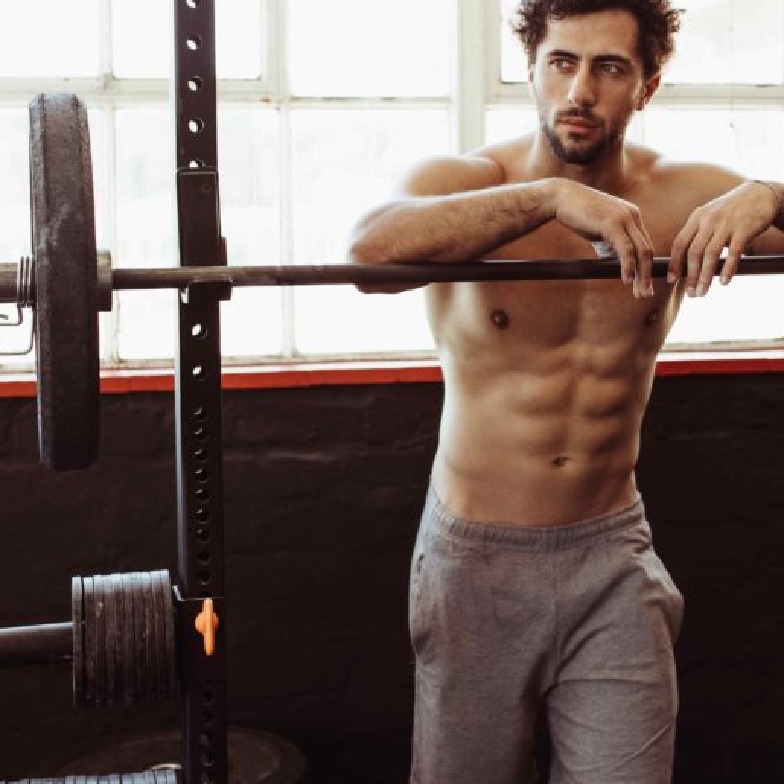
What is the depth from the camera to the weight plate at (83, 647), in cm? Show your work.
Opposite edges: (85, 576), (85, 703)
Physical size across the view ≈ 14.0 cm
Size in the image = 703 − 576 = 127 px
Focal length ≈ 1300 px
Depth = focal length × physical size / size in the image = 1300 × 14.0 / 127 = 143.3 cm
